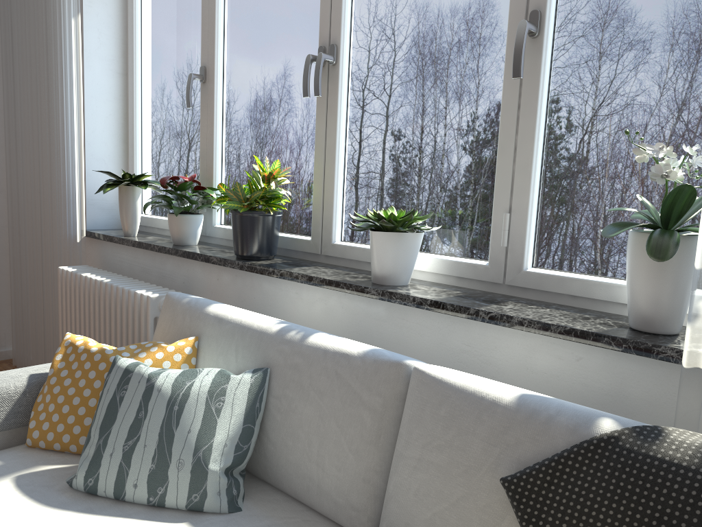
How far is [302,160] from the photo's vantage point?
7.72 feet

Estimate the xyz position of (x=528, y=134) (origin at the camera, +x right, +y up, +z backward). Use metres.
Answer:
(0.49, 0.38, -1.67)

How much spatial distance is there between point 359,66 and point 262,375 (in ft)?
3.81

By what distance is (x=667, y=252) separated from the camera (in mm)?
1239

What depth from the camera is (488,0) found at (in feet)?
5.79

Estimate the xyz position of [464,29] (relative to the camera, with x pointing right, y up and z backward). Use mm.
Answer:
(340, 732, -1824)

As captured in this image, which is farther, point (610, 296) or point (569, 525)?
point (610, 296)

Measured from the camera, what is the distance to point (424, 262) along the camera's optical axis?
6.37 ft

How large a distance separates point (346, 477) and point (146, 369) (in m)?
0.59

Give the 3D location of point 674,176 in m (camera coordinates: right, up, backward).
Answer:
(0.68, 0.21, -1.27)

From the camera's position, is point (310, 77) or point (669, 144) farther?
point (310, 77)

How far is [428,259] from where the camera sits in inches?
76.0

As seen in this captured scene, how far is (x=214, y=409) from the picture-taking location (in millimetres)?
1476

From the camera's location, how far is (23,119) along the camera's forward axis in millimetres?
3379

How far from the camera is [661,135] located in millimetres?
1475

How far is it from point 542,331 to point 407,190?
2.53 ft

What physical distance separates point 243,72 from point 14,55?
1.73 meters

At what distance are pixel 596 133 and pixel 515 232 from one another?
0.33 meters

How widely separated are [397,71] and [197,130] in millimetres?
1189

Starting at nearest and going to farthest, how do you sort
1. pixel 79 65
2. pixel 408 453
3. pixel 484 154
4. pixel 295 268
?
pixel 408 453
pixel 484 154
pixel 295 268
pixel 79 65

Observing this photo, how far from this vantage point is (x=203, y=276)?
2425 millimetres

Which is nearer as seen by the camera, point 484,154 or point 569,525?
point 569,525

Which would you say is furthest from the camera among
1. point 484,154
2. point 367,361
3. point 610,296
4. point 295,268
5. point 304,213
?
point 304,213
